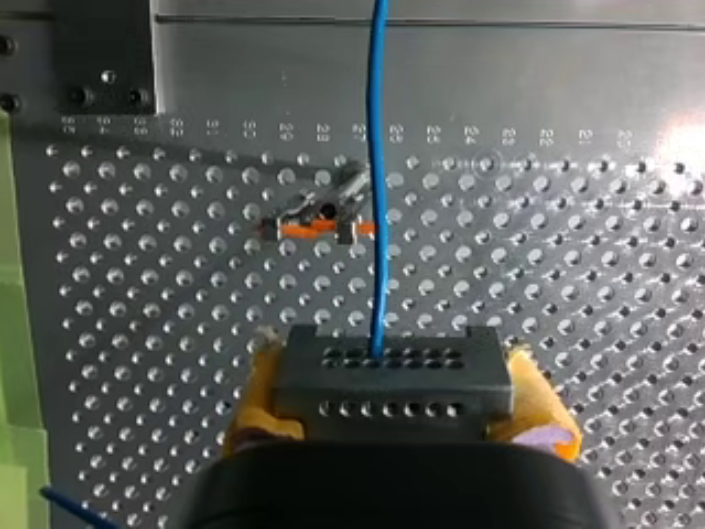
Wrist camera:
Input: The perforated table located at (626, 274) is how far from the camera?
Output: 0.365 m
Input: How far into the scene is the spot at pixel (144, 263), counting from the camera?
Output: 0.387 m
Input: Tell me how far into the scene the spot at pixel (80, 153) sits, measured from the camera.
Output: 0.376 m
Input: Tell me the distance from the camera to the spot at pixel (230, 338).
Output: 0.393 m
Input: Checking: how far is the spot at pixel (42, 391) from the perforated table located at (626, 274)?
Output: 0.351 m
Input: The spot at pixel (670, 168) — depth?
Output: 0.349 m
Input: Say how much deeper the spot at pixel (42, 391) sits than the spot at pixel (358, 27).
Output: 0.063 m
